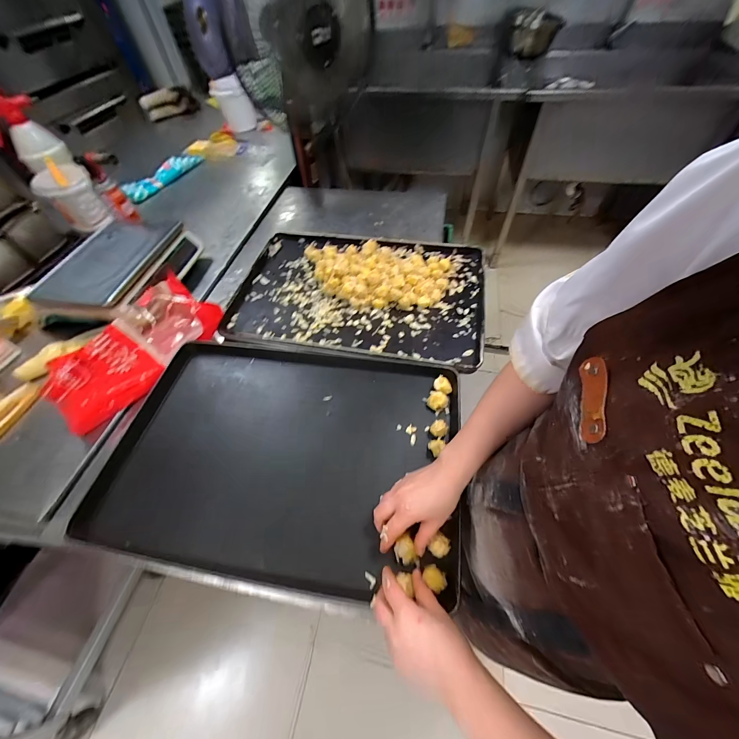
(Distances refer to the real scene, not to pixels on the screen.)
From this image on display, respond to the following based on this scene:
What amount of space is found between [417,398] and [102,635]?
4.669ft

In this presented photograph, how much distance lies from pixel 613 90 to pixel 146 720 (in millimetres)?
2939

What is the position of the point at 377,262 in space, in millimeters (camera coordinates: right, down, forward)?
(19, -260, 758)

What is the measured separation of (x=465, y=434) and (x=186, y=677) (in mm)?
1492

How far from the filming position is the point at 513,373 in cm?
40.3

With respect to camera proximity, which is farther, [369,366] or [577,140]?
[577,140]

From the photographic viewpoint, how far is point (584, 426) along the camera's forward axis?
8.92 inches

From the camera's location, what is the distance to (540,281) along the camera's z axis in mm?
1902

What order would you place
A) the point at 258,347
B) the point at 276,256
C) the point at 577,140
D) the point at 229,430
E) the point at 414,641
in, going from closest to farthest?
the point at 414,641 → the point at 229,430 → the point at 258,347 → the point at 276,256 → the point at 577,140

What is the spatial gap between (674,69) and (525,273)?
3.131 ft

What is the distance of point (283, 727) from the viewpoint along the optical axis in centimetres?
109.6

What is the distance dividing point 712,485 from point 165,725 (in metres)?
1.689

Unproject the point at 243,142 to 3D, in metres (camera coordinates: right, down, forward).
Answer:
(-0.529, -0.951, 1.301)

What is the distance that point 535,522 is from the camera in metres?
0.289

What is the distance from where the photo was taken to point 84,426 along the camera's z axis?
0.592 meters

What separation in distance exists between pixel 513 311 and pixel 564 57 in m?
1.071

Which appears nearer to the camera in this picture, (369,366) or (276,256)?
(369,366)

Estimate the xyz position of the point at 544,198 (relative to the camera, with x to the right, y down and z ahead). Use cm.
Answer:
(123.7, -121.0, 219.4)

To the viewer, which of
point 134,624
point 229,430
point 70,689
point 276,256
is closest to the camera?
point 229,430

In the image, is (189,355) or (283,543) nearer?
(283,543)

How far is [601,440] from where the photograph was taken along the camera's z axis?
0.693 ft

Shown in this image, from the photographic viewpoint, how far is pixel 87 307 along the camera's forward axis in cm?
68.3

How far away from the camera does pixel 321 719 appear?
1.086m
